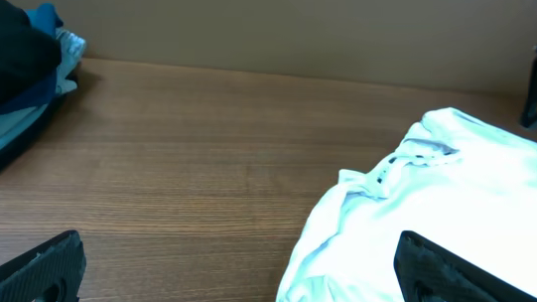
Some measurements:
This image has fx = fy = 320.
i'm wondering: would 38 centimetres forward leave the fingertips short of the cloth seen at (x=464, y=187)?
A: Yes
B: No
B: No
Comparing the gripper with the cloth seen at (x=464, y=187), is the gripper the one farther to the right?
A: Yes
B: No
B: No
